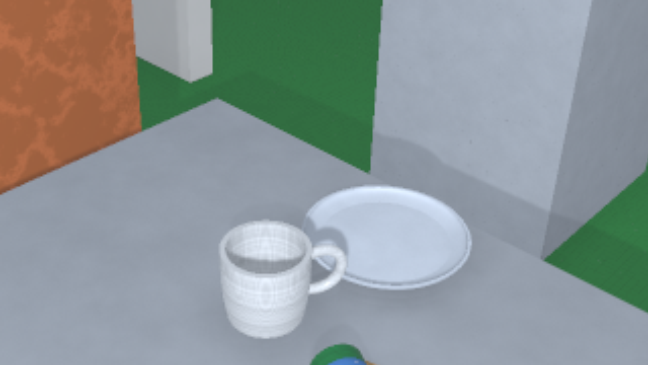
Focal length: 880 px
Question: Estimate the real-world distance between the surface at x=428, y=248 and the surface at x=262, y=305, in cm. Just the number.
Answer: 20.3

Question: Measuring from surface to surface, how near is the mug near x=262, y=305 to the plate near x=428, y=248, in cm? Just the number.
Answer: 1.8

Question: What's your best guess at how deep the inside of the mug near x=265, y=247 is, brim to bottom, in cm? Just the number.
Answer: 6.5

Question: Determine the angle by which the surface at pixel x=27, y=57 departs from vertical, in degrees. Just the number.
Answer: 0

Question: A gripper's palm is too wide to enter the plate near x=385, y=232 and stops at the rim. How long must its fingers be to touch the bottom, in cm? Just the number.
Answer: 0.9

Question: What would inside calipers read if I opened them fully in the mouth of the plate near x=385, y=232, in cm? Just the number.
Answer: 15.6

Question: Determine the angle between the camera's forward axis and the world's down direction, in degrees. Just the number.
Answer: 57

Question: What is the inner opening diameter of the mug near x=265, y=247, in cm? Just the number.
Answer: 6.7

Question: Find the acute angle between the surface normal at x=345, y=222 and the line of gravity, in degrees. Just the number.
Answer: 0

